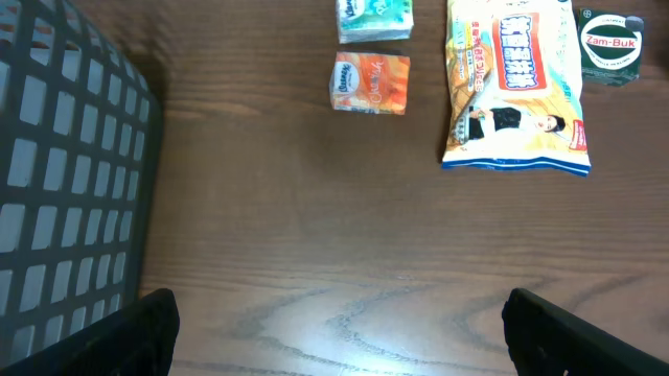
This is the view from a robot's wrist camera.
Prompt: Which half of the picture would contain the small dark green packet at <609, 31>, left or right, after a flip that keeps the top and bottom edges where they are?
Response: Left

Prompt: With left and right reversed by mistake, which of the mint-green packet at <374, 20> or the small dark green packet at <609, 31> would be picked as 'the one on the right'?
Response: The mint-green packet

